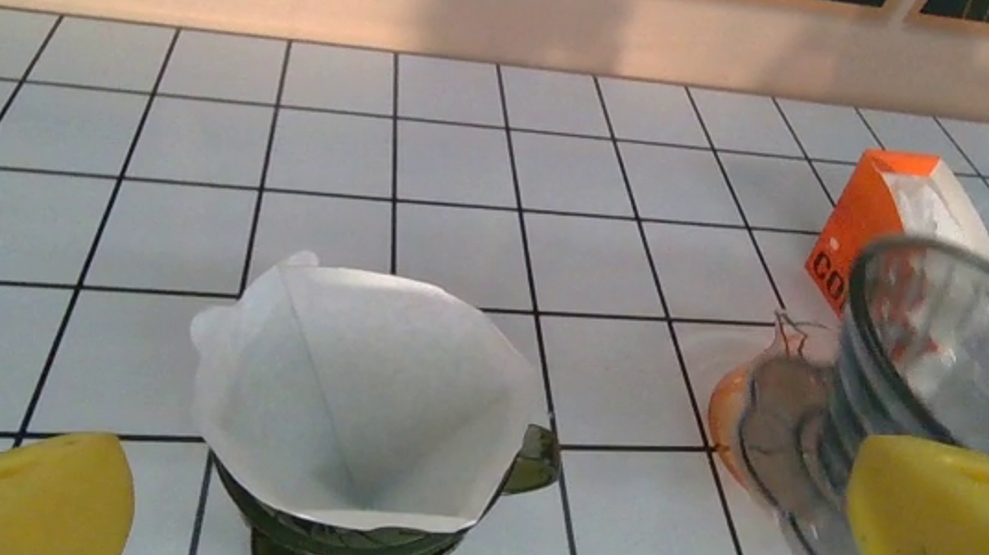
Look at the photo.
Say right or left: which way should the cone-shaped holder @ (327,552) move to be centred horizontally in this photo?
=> Right.
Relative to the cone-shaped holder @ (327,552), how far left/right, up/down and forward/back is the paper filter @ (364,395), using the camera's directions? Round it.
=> Right 0 centimetres / up 3 centimetres / forward 7 centimetres.
